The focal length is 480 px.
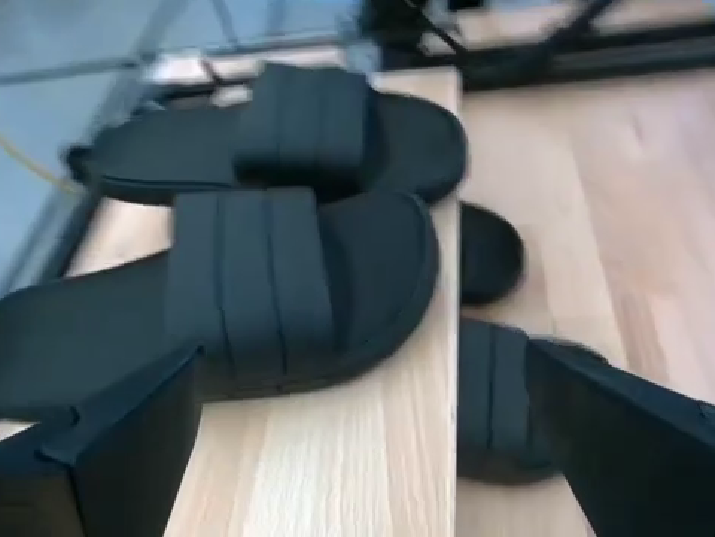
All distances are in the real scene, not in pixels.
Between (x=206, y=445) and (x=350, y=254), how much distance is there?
0.118 m

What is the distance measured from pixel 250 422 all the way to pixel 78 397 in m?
0.086

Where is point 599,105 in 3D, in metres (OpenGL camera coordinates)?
(0.260, 0.176, -0.542)

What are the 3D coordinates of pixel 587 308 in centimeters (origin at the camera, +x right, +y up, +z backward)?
(18.3, -3.2, -40.1)

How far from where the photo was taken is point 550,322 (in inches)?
15.66

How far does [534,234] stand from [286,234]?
29.3 centimetres

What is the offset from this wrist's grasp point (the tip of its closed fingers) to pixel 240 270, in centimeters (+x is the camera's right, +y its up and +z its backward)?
(-5.6, 1.9, -11.1)

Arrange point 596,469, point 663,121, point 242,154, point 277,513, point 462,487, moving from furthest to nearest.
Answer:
point 663,121, point 462,487, point 242,154, point 277,513, point 596,469

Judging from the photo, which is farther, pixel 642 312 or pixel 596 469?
pixel 642 312

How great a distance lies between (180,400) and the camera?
0.291 feet

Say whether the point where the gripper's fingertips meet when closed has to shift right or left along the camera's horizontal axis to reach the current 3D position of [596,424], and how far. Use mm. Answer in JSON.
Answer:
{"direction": "right", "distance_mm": 40}

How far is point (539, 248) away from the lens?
44.2 cm

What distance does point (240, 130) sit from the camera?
0.929 ft

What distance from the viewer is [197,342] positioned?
0.215 metres

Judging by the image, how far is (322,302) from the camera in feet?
0.717

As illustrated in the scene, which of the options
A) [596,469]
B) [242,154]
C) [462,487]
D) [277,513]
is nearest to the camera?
[596,469]

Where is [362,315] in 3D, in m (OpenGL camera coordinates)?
(0.002, -0.022, -0.231)

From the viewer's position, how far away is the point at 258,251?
0.742 ft

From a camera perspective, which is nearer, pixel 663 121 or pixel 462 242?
pixel 462 242

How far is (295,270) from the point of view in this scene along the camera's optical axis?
222mm

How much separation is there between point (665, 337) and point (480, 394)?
6.44 inches

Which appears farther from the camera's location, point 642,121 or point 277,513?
point 642,121

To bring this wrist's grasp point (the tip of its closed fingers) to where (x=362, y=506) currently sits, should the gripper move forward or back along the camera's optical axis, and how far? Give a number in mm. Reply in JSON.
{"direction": "forward", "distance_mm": 91}

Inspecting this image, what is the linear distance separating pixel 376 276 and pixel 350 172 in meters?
0.071

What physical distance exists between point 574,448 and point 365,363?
140mm

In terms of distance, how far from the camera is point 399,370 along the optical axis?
23.6cm

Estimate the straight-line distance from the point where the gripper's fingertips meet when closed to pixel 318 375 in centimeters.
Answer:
12.0
